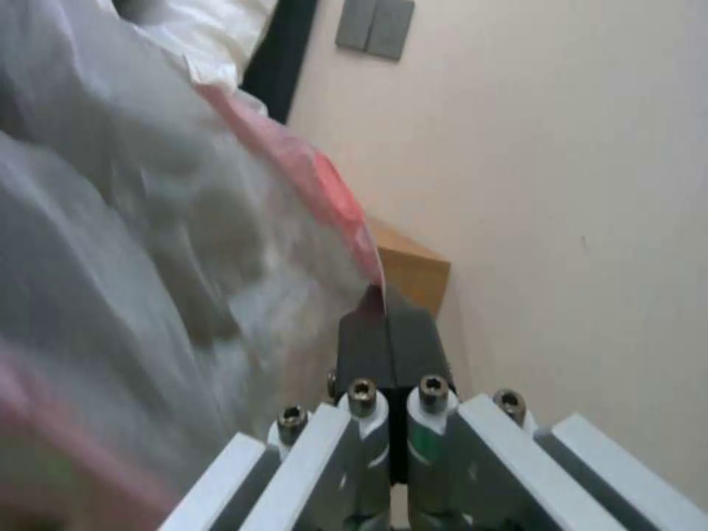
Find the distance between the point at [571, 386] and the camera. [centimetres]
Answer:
53 cm
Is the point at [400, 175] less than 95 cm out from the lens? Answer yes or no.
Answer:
yes
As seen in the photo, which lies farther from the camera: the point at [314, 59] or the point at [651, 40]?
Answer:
the point at [314, 59]
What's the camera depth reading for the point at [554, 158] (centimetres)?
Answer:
55 cm
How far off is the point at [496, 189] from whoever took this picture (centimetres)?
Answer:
60 cm
